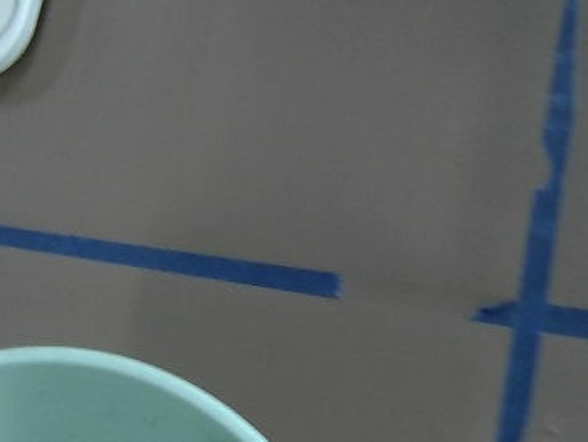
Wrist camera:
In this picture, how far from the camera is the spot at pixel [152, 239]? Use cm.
About 34.2 centimetres.
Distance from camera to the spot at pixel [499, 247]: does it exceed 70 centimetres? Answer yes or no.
No.
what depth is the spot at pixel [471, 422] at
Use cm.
About 26.7 centimetres.
